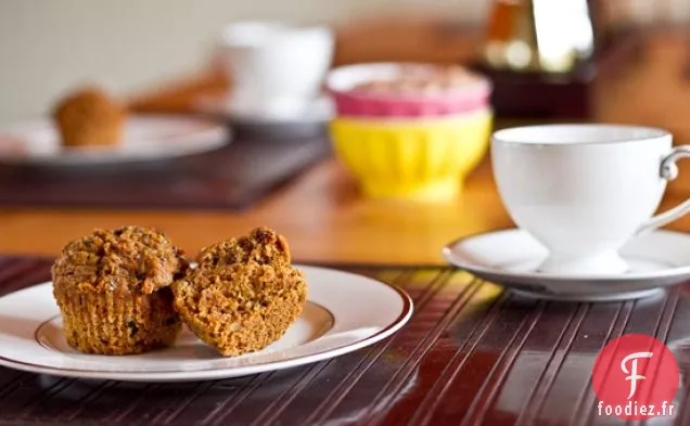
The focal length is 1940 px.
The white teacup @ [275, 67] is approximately 0.1 meters in width.
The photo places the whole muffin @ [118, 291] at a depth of 1.0 meters.
